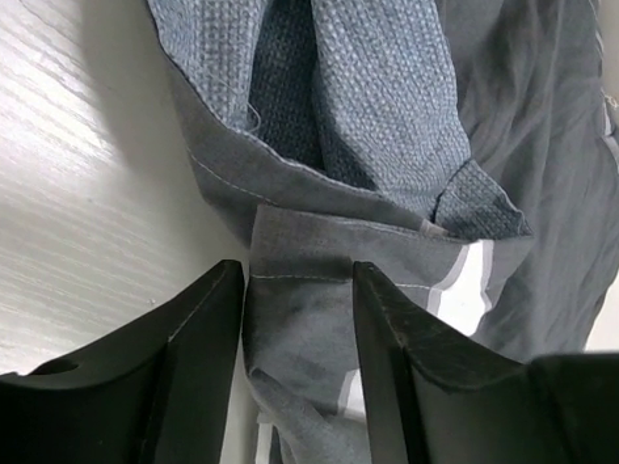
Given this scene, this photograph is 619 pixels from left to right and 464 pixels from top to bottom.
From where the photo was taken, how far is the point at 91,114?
0.158 meters

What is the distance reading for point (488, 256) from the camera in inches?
7.28

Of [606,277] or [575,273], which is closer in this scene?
[575,273]

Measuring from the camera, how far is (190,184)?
0.601 feet

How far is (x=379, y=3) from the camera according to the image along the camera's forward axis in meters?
0.157

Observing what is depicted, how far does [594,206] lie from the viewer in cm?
40.5

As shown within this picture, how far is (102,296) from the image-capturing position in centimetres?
17.4

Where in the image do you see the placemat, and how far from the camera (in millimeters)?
[416, 89], 173 millimeters

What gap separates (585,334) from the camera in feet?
1.501

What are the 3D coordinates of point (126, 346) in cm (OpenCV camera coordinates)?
(-3.0, 1.9, 8.5)

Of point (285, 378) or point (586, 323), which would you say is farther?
point (586, 323)

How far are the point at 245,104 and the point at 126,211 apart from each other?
56 mm

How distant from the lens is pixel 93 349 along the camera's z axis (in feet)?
0.278

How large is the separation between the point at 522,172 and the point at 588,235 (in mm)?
168

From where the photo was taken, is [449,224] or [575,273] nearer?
[449,224]

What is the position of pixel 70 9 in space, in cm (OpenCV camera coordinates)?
(-7.0, -6.5, 14.7)

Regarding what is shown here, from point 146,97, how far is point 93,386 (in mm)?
129
